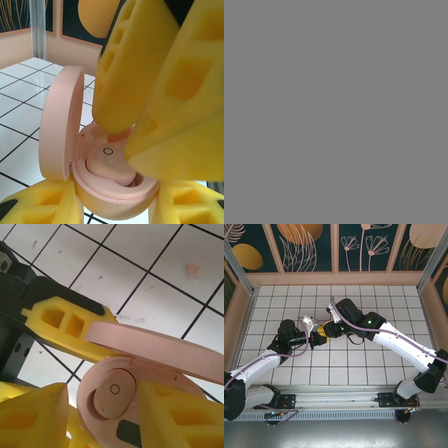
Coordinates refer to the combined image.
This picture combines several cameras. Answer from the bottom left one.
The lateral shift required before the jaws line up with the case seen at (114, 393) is 0.5 cm to the right.
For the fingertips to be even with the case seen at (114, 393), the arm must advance 0.7 cm.
